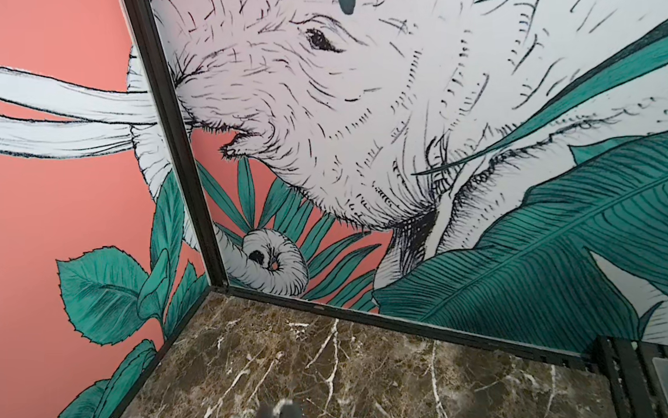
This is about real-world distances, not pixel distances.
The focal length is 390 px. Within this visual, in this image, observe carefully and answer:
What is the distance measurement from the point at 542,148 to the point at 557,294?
24.4cm

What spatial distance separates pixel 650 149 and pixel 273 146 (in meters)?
0.52

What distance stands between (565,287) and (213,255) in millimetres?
675

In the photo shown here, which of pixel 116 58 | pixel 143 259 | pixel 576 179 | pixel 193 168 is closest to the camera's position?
pixel 576 179

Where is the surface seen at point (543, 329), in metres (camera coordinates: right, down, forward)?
(0.344, 0.190, 0.725)

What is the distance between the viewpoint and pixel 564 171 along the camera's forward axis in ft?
1.90

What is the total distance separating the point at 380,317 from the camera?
2.719ft

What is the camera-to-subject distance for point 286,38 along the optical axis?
23.39 inches

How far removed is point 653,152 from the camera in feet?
1.77

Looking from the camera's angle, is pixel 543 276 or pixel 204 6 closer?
pixel 204 6

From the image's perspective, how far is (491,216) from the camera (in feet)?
2.12

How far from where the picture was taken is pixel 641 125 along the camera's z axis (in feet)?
1.73

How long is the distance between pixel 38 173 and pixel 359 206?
509 millimetres

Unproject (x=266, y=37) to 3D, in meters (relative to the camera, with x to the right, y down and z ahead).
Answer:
(-0.109, -0.252, 0.602)

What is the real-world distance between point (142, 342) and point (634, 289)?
0.82 metres

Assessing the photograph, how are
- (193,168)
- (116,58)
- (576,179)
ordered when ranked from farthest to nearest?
(193,168)
(116,58)
(576,179)

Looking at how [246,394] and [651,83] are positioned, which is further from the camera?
[246,394]

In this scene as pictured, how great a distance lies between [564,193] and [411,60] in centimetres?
27.2

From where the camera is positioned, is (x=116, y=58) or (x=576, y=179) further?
(x=116, y=58)

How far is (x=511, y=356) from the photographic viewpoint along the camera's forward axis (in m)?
0.68

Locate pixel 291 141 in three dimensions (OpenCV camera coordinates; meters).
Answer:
(-0.080, -0.111, 0.686)

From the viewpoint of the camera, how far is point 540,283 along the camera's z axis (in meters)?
0.68

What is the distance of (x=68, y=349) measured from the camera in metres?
0.57
